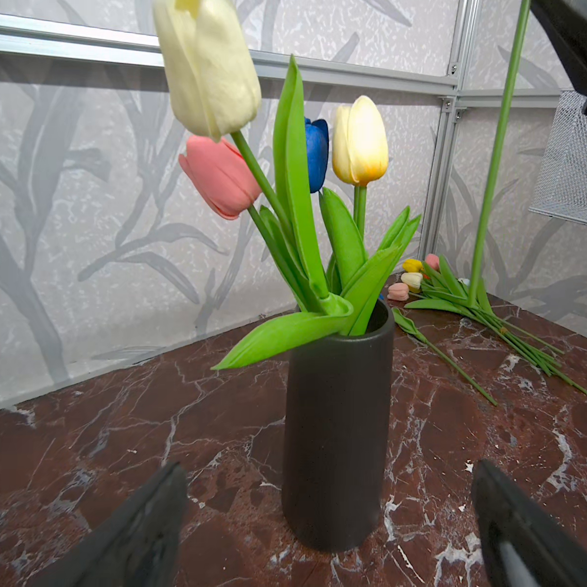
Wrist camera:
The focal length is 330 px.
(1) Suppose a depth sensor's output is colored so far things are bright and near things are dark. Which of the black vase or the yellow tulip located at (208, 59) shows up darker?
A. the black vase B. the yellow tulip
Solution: B. the yellow tulip
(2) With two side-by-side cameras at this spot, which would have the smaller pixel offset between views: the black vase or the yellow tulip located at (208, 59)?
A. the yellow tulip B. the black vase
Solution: B. the black vase
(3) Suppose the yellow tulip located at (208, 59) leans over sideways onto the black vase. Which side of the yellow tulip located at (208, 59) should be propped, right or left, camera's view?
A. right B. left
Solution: A. right
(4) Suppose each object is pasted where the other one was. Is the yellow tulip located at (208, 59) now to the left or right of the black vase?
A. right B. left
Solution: A. right
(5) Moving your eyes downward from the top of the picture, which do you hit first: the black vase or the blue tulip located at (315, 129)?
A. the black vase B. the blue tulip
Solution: B. the blue tulip
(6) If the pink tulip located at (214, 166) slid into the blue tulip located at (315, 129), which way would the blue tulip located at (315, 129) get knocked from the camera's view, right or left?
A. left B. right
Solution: B. right
